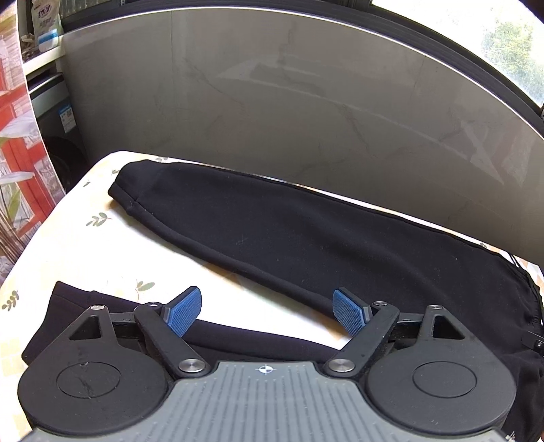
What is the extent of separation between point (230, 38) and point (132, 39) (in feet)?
0.976

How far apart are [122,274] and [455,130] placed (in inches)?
28.14

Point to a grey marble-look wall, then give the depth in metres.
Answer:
(306, 102), 0.524 metres

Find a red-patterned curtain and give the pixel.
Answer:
(17, 163)

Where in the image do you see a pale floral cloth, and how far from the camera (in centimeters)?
(75, 245), 30.2 centimeters

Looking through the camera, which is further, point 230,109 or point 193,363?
point 230,109

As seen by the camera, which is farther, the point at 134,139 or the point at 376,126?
the point at 134,139

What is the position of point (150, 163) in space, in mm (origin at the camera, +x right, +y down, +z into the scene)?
(-189, -114, 375)

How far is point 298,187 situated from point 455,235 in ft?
1.054

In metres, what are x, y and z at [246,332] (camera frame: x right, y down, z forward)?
(-0.020, 0.105, 0.255)

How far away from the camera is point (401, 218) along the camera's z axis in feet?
1.293

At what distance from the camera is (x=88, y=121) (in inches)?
28.20

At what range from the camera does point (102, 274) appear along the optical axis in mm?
283

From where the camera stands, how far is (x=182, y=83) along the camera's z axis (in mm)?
556

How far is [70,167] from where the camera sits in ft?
2.384

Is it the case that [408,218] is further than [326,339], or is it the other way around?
[408,218]

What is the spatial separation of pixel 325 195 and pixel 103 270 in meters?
0.356

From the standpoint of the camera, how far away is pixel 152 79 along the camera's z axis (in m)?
0.560

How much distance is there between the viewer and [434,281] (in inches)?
12.37

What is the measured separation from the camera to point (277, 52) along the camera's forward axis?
1.481ft
